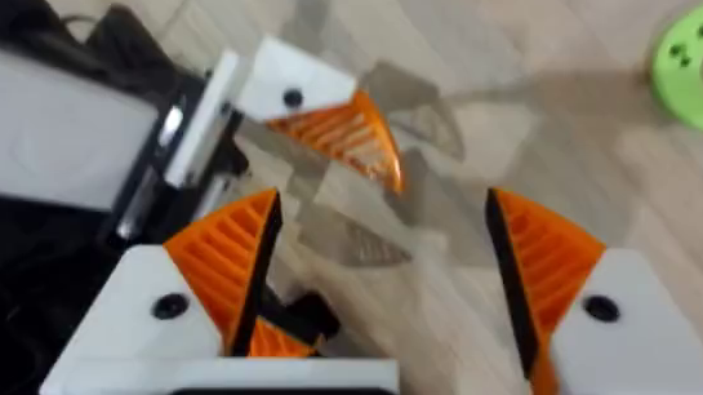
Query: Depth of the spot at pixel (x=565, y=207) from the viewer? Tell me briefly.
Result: Depth: 0.357 meters.
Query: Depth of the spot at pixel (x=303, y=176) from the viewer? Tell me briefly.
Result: Depth: 0.431 meters.
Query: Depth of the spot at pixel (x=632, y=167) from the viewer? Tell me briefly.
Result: Depth: 0.335 meters.
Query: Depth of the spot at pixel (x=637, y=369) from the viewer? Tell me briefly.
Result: Depth: 0.086 meters.
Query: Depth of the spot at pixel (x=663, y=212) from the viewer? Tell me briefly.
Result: Depth: 0.334 meters.
